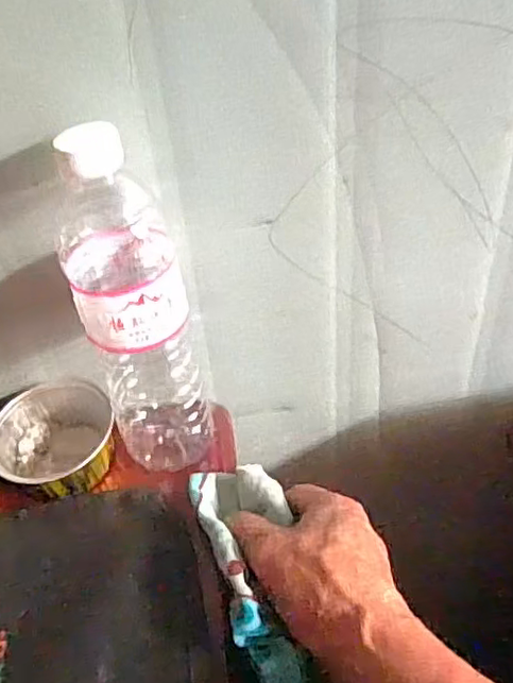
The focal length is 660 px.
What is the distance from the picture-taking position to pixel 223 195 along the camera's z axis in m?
0.37

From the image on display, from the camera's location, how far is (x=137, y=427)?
0.46 metres

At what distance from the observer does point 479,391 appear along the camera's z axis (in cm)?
51.1

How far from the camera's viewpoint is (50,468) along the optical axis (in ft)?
1.47

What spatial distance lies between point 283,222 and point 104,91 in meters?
0.12

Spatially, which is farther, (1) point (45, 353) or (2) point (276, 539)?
(1) point (45, 353)

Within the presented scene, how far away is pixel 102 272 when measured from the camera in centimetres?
37.9

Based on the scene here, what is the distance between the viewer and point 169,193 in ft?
1.20

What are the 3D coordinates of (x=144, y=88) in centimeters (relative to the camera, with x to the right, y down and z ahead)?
(-5.5, -12.5, 32.4)

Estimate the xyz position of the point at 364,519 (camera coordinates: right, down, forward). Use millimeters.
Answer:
(59, 97, 366)

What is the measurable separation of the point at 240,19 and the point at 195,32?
0.02m

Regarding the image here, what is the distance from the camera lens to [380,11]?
0.31 metres

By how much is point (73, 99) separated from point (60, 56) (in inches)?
0.83

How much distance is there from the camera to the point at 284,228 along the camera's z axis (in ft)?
1.28

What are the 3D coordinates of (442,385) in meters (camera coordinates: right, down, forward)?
(0.137, 0.032, 0.499)

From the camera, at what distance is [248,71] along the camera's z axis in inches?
12.84

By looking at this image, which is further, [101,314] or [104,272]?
[104,272]

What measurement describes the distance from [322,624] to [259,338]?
0.20 meters

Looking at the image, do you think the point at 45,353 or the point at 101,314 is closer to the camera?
the point at 101,314

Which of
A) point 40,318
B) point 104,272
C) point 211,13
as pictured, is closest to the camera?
point 211,13

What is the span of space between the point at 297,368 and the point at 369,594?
19.2 cm

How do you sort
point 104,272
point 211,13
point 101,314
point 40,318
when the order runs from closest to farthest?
point 211,13, point 101,314, point 104,272, point 40,318

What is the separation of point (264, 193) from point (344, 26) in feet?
0.32
